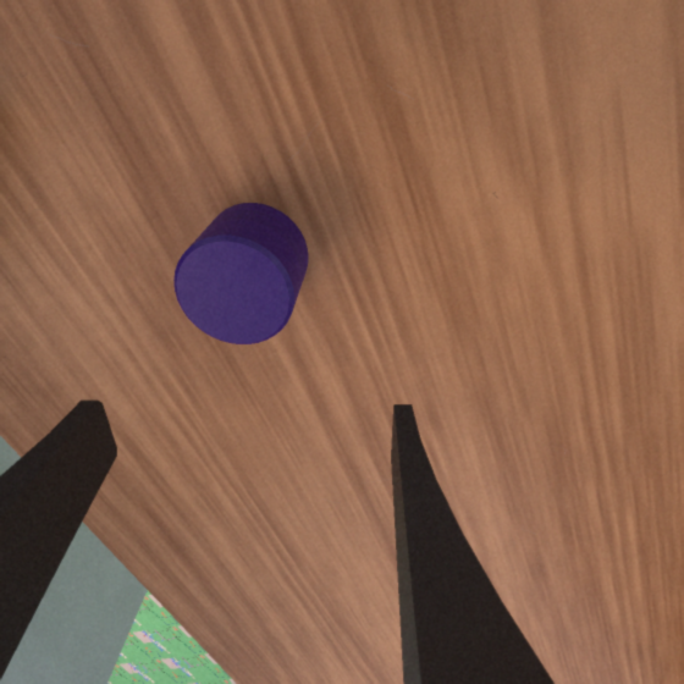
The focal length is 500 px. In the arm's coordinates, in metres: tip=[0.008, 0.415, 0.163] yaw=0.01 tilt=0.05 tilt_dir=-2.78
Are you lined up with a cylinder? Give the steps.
Cylinder: at (243, 274)
Where the gripper would land: (309, 256)
Gap right in the picture: about -0.015 m
Gap up in the picture: about 0.008 m, ignoring height (the point only appears below the landing spot because of the viewpoint)
Picture right, in the arm's axes = (cos(yaw), sin(yaw)) = (cos(0.01), sin(0.01)) = (1.000, 0.010)
Picture up, in the arm's axes = (-sin(yaw), cos(yaw)) = (-0.010, 1.000)
Move = gap right * picture right + gap up * picture up = -0.015 * (1.000, 0.010) + 0.008 * (-0.010, 1.000) = (-0.015, 0.008) m
Goal = tip + move = (0.008, 0.415) + (-0.015, 0.008) = (-0.007, 0.423) m
Distance to move = sqrt((-0.015)^2 + 0.008^2) = 0.017 m
Lined up (within 0.02 m)? 0.017 < 0.02, so yes
